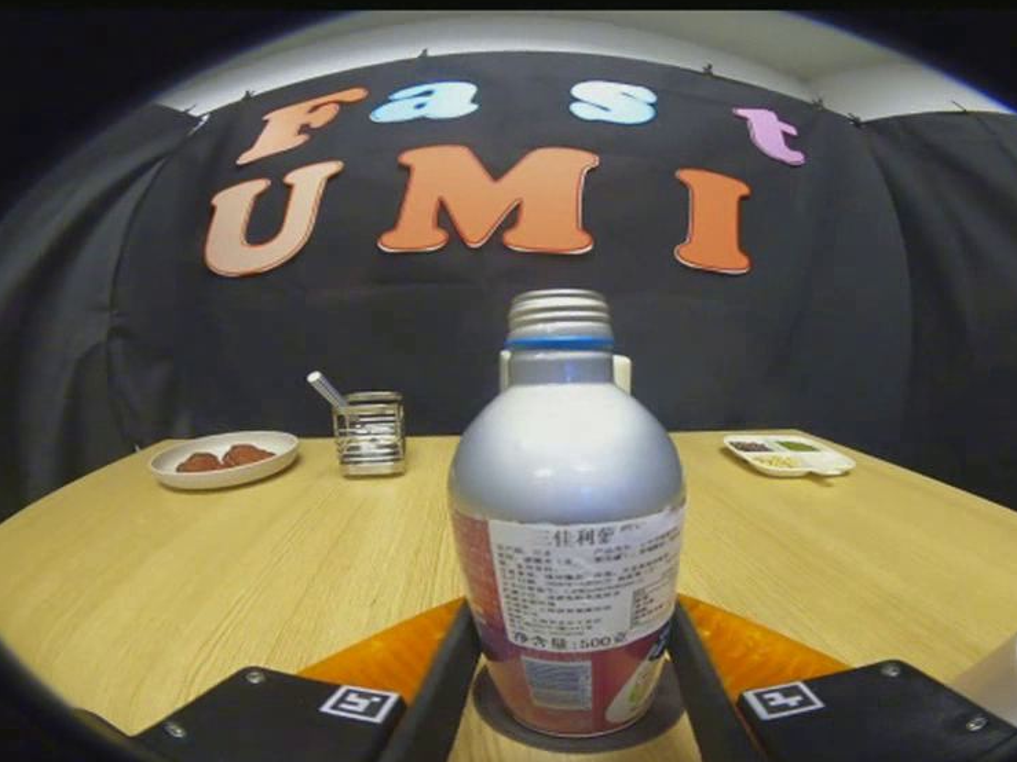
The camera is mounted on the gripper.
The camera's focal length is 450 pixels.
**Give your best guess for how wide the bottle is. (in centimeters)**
5.9

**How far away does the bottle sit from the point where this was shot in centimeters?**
9.9

